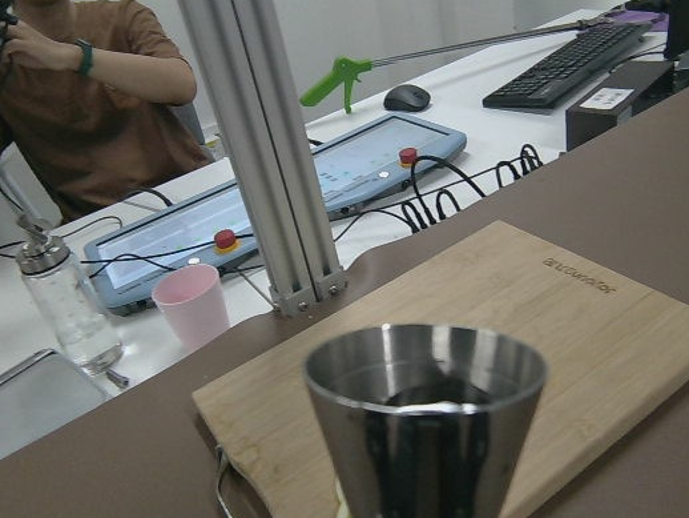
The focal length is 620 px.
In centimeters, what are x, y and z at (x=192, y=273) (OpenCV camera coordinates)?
(-17.6, 1.7, 72.8)

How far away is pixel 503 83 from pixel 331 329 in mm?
917

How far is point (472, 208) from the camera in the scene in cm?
66.3

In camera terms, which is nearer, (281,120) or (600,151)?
(281,120)

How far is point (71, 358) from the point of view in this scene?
72.0 centimetres

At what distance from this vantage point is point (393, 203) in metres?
0.920

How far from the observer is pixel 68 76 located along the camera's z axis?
131.8 cm

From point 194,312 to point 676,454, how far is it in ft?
1.585

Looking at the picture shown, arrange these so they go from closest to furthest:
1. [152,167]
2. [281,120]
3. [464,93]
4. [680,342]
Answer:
1. [680,342]
2. [281,120]
3. [464,93]
4. [152,167]

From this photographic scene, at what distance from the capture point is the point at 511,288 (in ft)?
1.674

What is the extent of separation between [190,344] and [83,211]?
87.5cm

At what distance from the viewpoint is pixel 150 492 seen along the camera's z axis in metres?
0.439

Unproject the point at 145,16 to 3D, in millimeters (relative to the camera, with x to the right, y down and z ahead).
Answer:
(-433, -528, 1362)

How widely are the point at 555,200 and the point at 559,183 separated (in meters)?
0.038

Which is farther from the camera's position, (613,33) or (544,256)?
(613,33)

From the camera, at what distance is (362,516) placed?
0.567 feet

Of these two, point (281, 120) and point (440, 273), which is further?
point (440, 273)

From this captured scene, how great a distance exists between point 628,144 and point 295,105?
436 millimetres

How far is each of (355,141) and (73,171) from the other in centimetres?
69.6

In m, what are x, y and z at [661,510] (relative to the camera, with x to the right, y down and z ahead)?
(0.180, 0.142, 0.344)

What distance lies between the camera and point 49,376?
696mm

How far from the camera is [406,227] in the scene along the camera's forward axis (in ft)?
2.764

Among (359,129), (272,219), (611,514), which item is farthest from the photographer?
(359,129)
